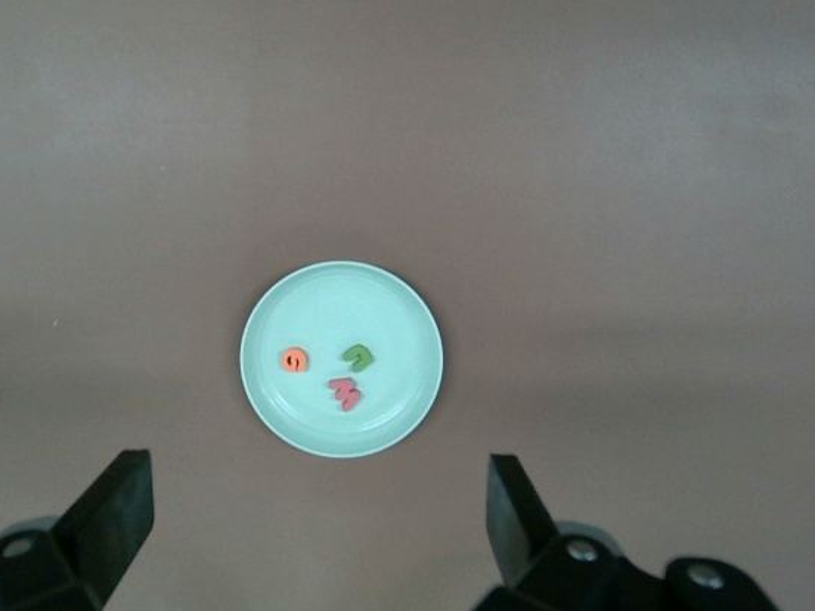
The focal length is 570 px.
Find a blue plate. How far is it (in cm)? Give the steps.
Position in the image: (331, 307)
Edges: (241, 359), (442, 359)
Size in pixels = 442 - 241 = 201 px
True size ≈ 19.8 cm
Depth = focal length × true size / size in pixels = 570 × 19.8 / 201 = 56.1 cm
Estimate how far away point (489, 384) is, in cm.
58.5
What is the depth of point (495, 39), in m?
0.545
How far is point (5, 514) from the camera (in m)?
0.612
